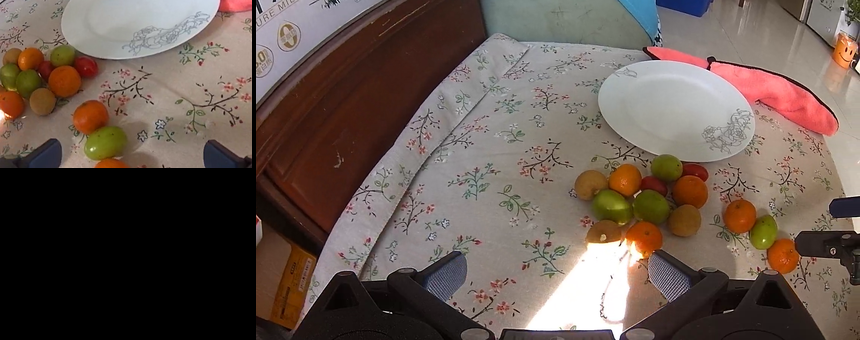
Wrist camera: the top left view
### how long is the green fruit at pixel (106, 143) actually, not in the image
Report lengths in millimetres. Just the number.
37

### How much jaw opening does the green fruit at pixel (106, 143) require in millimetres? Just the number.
25

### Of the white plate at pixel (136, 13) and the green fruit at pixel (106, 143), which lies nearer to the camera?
green fruit

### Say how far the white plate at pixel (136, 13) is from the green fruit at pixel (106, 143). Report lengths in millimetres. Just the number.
181

